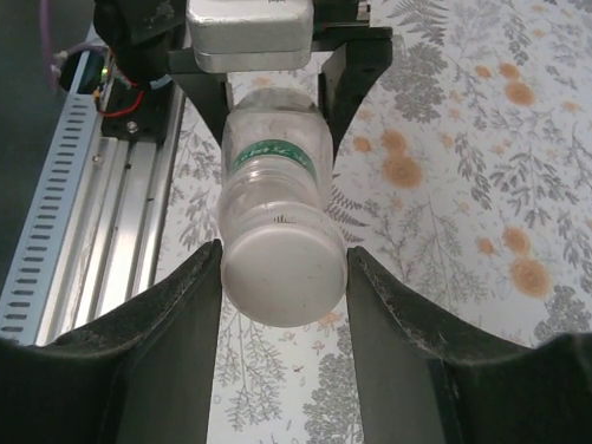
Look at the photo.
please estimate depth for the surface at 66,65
547 mm
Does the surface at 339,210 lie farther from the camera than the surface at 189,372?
yes
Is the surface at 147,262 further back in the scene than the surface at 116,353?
yes
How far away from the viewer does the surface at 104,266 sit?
444 mm
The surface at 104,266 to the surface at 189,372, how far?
380 mm
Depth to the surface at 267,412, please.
402 mm
